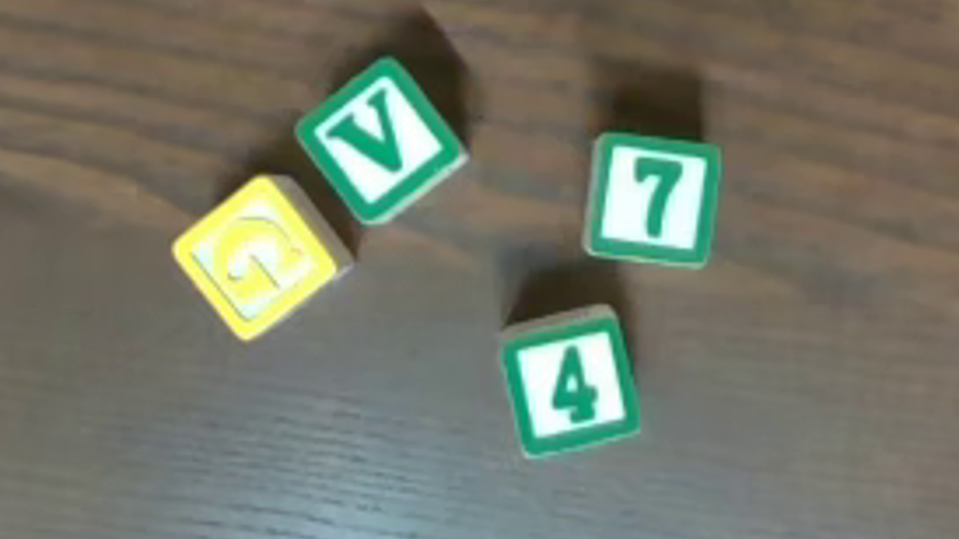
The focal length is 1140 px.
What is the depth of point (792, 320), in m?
0.308
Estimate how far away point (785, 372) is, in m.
0.309
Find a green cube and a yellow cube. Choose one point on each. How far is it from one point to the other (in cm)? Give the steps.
Green cube: at (656, 176), depth ~ 27.6 cm
Yellow cube: at (260, 257), depth ~ 27.7 cm
Offset in the image plane ~ 9.8 cm
Depth offset = 27.7 - 27.6 = 0.1 cm
Straight-line distance = sqrt(offset in the image plane**2 + depth offset**2) = sqrt(9.8**2 + 0.1**2) = 9.8 cm
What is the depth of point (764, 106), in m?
0.305
